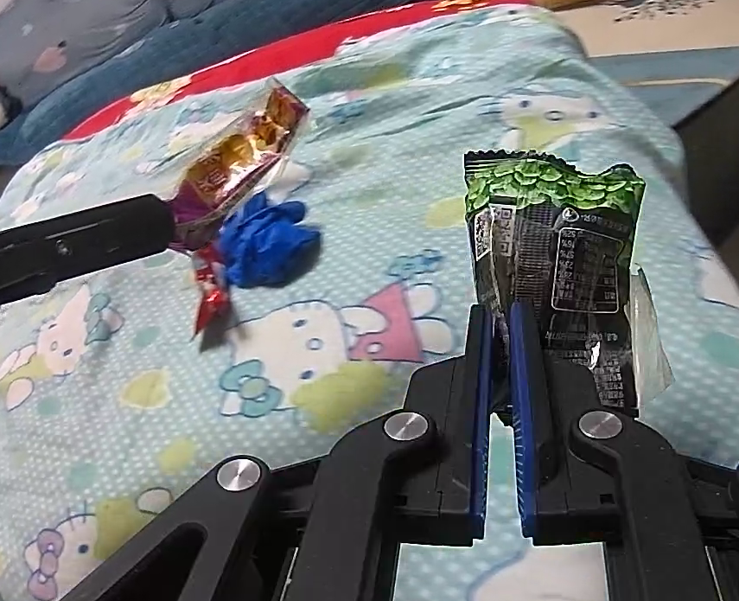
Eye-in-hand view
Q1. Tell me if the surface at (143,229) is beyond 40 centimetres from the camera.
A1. no

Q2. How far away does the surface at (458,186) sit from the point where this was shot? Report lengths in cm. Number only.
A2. 31.8

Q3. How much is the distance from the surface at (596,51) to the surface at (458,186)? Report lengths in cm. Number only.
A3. 58.5

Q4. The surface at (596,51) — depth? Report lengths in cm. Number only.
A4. 71.2

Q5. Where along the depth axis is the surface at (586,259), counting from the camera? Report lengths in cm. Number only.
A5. 12.5

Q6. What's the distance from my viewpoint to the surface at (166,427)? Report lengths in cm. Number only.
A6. 26.0

